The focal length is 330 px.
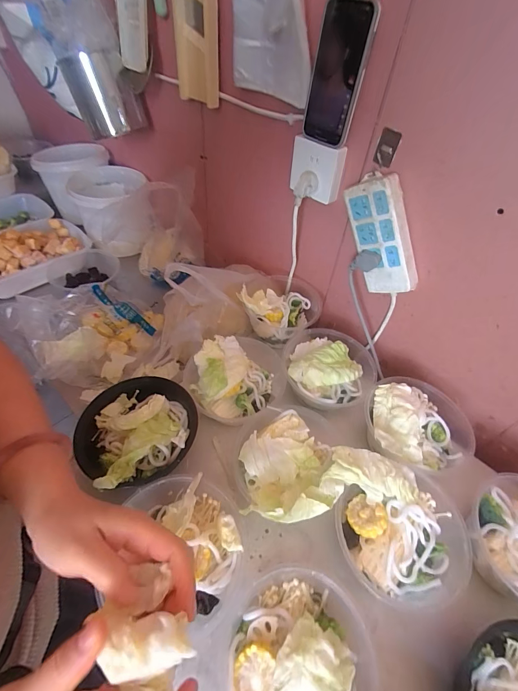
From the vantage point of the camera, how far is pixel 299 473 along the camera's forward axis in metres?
0.475

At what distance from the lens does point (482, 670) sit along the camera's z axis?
1.215ft

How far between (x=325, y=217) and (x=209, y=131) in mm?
347

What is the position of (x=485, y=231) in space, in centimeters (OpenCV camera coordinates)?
(32.1, -16.4, 45.8)

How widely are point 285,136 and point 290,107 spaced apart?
62 millimetres

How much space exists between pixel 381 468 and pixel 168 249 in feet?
2.698

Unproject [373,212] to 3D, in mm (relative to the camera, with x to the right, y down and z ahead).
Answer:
(177, -209, 503)

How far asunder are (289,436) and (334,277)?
34.4cm

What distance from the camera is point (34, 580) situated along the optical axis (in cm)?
36.1

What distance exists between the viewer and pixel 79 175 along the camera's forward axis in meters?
1.030

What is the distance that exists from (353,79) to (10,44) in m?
1.649

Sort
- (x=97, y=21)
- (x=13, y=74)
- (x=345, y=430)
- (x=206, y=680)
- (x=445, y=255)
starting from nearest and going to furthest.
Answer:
(x=206, y=680), (x=445, y=255), (x=345, y=430), (x=97, y=21), (x=13, y=74)

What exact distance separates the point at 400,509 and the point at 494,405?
0.281 meters

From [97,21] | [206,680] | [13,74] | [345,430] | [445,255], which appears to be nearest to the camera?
[206,680]

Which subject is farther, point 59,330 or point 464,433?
point 59,330

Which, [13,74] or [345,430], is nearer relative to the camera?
[345,430]

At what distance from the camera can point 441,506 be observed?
454mm

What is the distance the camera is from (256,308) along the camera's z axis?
0.661 m

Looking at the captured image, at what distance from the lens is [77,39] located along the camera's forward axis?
687 millimetres

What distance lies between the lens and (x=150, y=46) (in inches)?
27.82

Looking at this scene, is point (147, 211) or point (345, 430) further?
point (147, 211)

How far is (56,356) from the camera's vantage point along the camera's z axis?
71.3cm

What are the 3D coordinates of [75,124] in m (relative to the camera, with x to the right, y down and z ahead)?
(-0.807, -0.981, 1.436)
